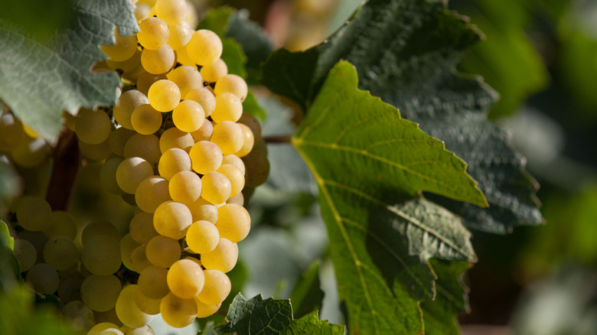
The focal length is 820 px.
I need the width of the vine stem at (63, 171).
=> 1cm
